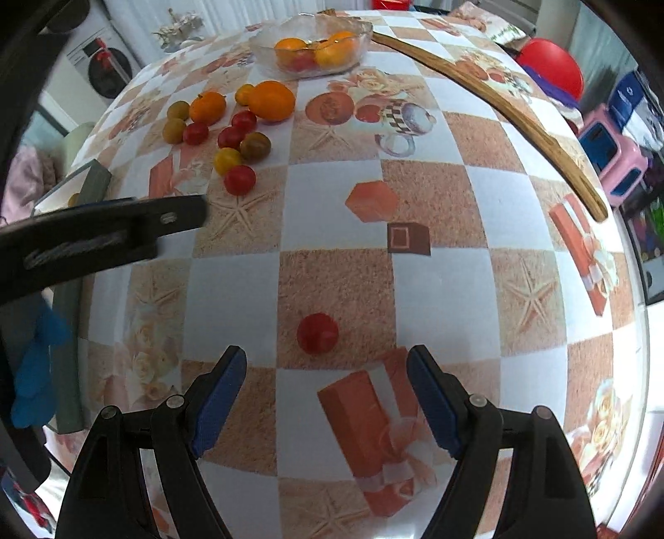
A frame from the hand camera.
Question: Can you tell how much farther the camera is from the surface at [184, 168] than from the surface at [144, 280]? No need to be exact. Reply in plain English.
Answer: 25 mm, approximately.

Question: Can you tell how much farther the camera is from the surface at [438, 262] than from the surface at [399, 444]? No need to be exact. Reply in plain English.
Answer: 23 mm, approximately.

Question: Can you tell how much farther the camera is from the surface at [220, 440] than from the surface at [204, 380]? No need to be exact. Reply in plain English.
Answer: 38 mm, approximately.

